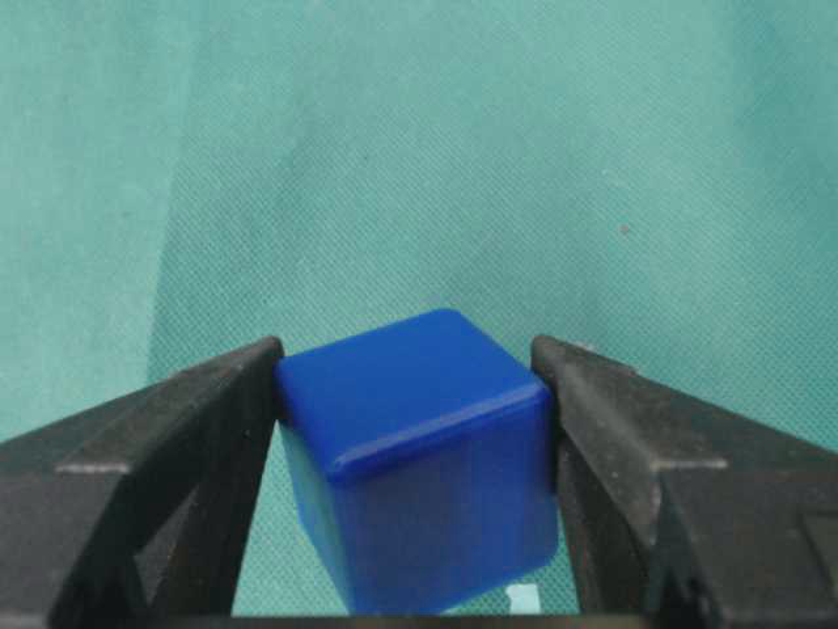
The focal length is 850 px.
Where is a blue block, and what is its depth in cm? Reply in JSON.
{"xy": [417, 429], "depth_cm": 11.6}
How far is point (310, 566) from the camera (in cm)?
20.2
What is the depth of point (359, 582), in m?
0.120
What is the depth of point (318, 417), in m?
0.121
